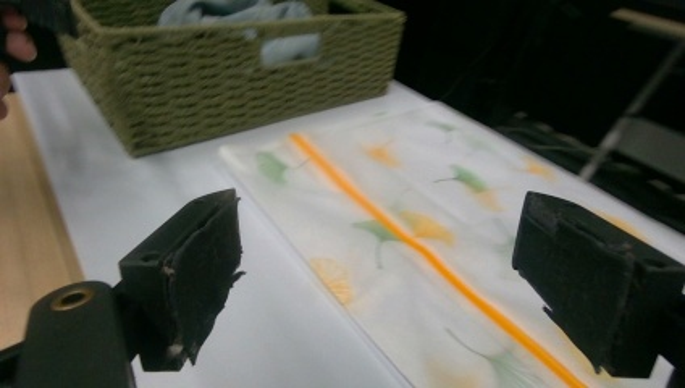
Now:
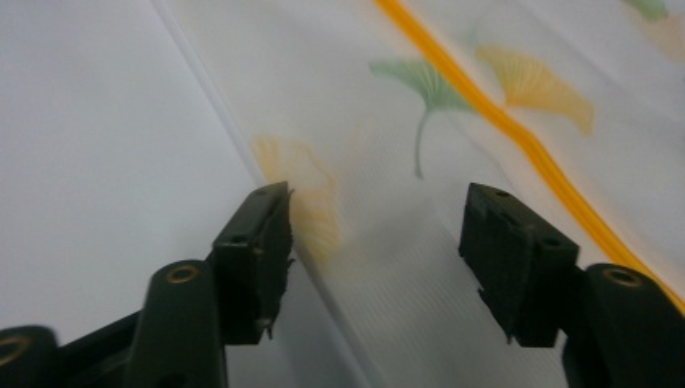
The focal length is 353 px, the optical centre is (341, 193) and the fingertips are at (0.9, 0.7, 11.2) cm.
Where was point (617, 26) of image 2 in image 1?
[462, 196]
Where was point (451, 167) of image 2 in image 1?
[394, 264]
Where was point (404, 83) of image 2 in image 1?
[368, 231]
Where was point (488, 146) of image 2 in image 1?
[409, 255]
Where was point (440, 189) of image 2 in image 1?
[390, 273]
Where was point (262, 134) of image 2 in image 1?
[313, 257]
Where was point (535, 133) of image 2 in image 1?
[429, 248]
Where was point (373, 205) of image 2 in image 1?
[363, 281]
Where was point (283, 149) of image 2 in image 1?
[323, 262]
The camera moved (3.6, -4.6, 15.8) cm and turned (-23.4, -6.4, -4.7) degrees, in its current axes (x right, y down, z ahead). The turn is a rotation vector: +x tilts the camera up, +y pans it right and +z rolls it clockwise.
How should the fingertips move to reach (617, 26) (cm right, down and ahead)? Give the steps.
In image 1: (462, 196)
Lens distortion: small
Without the rotation = (462, 196) rotated by (23.4, 6.4, 4.7) degrees = (526, 54)
Shift in x = 526 - 617 = -91 px
Pixels from centre = 526 - 341 = 185 px
Depth = (focal length * move right - pixels from centre * move ahead) / shift = (353 * 3.6 - 185 * 15.8) / (-91) = (1270.8 - 2923) / (-91) = -1652.2 / (-91) = 18.2 cm
Right of the camera: about 14.4 cm
Down from the camera: about -8.7 cm
From the fingertips = (right, down, depth) - fingertips = (14.4, -8.7, 18.2) - (0.9, 0.7, 11.2) = (13.5, -9.4, 7.0) cm
Is that point where the fingertips would close? no
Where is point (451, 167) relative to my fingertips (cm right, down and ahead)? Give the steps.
In image 1: (394, 264)
Lens distortion: small
Without the rotation = (394, 264) rotated by (23.4, 6.4, 4.7) degrees = (436, 124)
Shift in y = 124 - 167 = -43 px
Pixels from centre = 124 - 193 = -69 px
Depth = (focal length * move down - pixels from centre * move ahead) / shift = (353 * (-4.6) - (-69) * 15.8) / (-43) = (-1623.8 - (-1090.2)) / (-43) = -533.6 / (-43) = 12.4 cm
Right of the camera = (x - centre x) * depth / focal length = (451 - 341) * 12.4 / 353 = 3.9 cm
Down from the camera = (y - centre y) * depth / focal length = (167 - 193) * 12.4 / 353 = -0.9 cm
From the fingertips = (right, down, depth) - fingertips = (3.9, -0.9, 12.4) - (0.9, 0.7, 11.2) = (3.0, -1.6, 1.2) cm
Is that point where the fingertips would close? maybe
